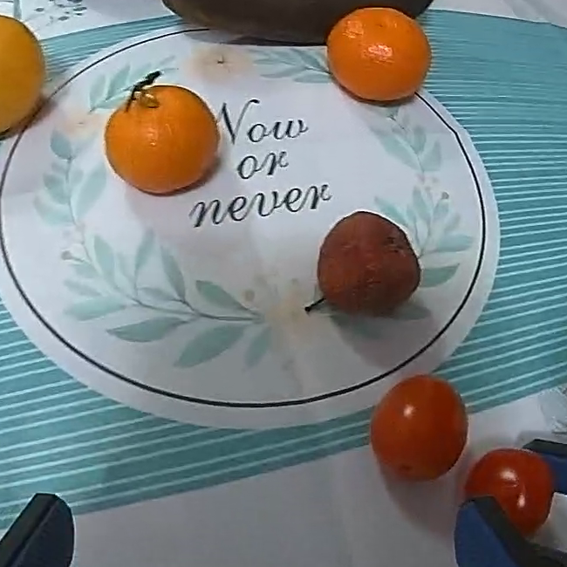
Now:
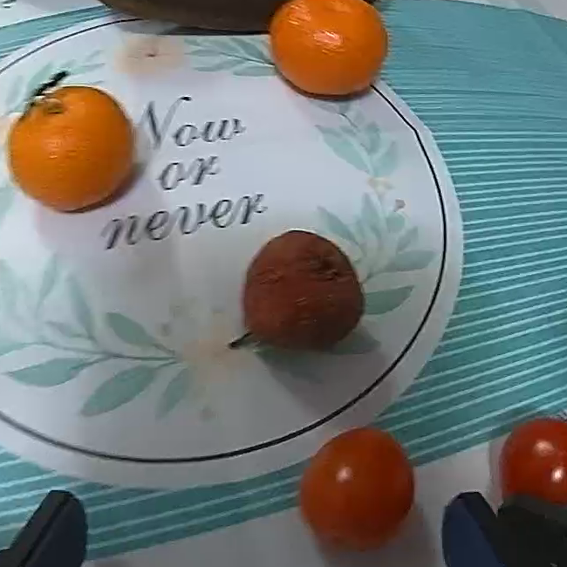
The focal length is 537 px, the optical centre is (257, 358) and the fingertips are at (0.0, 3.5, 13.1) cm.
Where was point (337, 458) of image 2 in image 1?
[403, 398]
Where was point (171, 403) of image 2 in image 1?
[256, 357]
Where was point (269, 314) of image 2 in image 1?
[343, 278]
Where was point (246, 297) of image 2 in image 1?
[321, 266]
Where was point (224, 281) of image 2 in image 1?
[299, 256]
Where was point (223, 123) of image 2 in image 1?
[289, 123]
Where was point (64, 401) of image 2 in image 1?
[160, 355]
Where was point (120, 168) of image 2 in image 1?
[206, 158]
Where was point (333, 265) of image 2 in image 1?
[395, 240]
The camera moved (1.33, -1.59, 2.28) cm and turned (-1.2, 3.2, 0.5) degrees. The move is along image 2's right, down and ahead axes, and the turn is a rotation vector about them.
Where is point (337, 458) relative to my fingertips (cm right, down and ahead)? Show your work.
In image 1: (403, 398)
Lens distortion: small
Without the rotation = (403, 398) rotated by (1.2, -3.2, -0.5) degrees = (371, 385)
Disparity in y = 385 - 458 = -73 px
Pixels from centre = 385 - 358 = 27 px
Depth = (focal length * move down - pixels from centre * move ahead) / disparity = (537 * (-1.59) - 27 * 2.28) / (-73) = (-853.83 - 61.56) / (-73) = -915.39 / (-73) = 12.5 cm
Right of the camera = (x - centre x) * depth / focal length = (337 - 257) * 12.5 / 537 = 1.9 cm
Down from the camera = (y - centre y) * depth / focal length = (458 - 358) * 12.5 / 537 = 2.3 cm
From the fingertips = (right, down, depth) - fingertips = (1.9, 2.3, 12.5) - (0.0, 3.5, 13.1) = (1.9, -1.2, -0.6) cm
Is that point where the fingertips would close? maybe
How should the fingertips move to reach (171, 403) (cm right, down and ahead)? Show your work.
In image 1: (256, 357)
Lens distortion: small
Without the rotation = (256, 357) rotated by (1.2, -3.2, -0.5) degrees = (226, 346)
Disparity in y = 346 - 403 = -57 px
Pixels from centre = 346 - 358 = -12 px
Depth = (focal length * move down - pixels from centre * move ahead) / disparity = (537 * (-1.59) - (-12) * 2.28) / (-57) = (-853.83 - (-27.36)) / (-57) = -826.47 / (-57) = 14.5 cm
Right of the camera = (x - centre x) * depth / focal length = (171 - 257) * 14.5 / 537 = -2.3 cm
Down from the camera = (y - centre y) * depth / focal length = (403 - 358) * 14.5 / 537 = 1.2 cm
From the fingertips = (right, down, depth) - fingertips = (-2.3, 1.2, 14.5) - (0.0, 3.5, 13.1) = (-2.3, -2.3, 1.4) cm
Is that point where the fingertips would close? no
